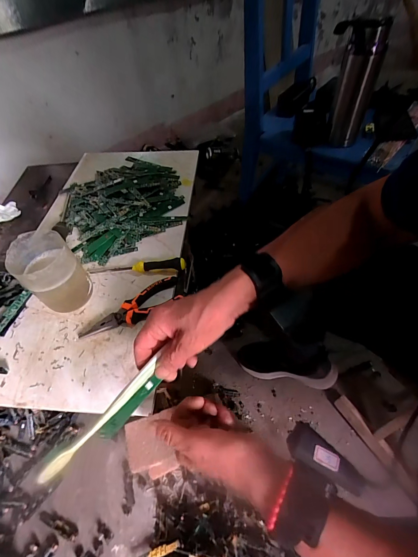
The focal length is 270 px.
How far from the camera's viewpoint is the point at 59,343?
1.279 ft

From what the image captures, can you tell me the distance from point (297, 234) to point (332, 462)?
23.2 centimetres

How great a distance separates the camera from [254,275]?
304mm

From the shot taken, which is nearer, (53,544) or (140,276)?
(140,276)

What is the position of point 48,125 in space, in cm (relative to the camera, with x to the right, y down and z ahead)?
(-60.8, -58.2, 103.6)

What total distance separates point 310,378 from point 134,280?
0.509 metres

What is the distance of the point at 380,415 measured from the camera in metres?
0.657

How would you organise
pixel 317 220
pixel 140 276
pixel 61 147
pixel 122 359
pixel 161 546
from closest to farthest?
pixel 317 220, pixel 122 359, pixel 140 276, pixel 161 546, pixel 61 147

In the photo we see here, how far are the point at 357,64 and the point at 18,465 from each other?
1125mm

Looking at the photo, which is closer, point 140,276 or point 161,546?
point 140,276

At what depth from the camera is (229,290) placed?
0.946 ft

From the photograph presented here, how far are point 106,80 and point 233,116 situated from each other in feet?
1.757

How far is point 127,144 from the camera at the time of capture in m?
1.220

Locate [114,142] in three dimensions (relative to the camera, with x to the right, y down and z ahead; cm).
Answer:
(-41.8, -59.9, 120.0)

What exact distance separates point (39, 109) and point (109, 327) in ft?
3.430

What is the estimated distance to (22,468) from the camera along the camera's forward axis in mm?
652

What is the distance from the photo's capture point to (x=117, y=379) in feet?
1.157

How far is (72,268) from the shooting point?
0.372 metres

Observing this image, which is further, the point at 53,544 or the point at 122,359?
the point at 53,544

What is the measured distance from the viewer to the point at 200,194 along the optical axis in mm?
1117

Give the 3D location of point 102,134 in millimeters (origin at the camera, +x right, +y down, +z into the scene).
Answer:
(-449, -605, 1146)

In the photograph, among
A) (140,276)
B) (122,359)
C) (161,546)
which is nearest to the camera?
(122,359)

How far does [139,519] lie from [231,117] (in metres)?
1.396
